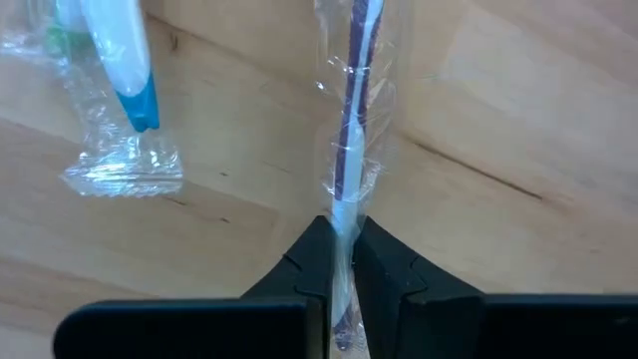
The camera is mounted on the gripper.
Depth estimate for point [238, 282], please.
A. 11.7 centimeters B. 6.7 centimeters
A

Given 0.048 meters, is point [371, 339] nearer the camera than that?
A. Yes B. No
B

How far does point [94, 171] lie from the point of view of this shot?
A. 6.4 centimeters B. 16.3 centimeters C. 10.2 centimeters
C

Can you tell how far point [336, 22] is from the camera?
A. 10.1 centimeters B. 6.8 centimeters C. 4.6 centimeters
A

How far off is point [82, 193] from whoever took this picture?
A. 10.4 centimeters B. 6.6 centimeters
A

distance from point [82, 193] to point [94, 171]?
0.9 centimeters

